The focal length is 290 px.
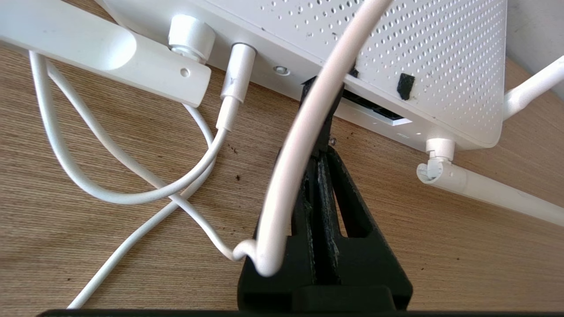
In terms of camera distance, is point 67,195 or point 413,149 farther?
point 413,149

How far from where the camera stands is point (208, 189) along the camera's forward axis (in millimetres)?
116

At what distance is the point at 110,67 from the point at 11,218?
2.21 inches

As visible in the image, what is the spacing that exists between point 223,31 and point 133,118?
4.6 centimetres

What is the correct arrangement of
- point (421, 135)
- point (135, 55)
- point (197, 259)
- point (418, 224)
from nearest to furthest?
point (135, 55)
point (197, 259)
point (421, 135)
point (418, 224)

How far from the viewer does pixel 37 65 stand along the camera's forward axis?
8.0 cm

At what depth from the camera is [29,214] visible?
8.8cm

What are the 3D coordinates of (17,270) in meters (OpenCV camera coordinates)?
(-0.081, 0.033, 0.086)

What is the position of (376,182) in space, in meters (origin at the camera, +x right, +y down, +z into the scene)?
(0.054, 0.011, 0.164)

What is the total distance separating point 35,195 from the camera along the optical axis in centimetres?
9.0

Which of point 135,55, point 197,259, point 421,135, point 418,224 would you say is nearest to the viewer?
point 135,55

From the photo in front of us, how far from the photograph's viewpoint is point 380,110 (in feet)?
0.470

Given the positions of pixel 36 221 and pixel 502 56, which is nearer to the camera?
pixel 36 221

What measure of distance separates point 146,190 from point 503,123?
290mm

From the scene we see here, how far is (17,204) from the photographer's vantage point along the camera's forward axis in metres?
0.087

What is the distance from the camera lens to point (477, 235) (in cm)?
20.9

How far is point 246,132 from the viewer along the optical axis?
0.417 feet

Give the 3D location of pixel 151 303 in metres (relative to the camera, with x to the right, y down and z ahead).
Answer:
(-0.048, 0.052, 0.105)

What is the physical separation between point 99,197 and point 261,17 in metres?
0.077

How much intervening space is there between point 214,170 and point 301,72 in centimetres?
5.3

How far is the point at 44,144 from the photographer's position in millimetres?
92

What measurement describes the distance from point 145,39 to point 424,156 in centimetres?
17.2

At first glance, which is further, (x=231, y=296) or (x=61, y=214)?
(x=231, y=296)
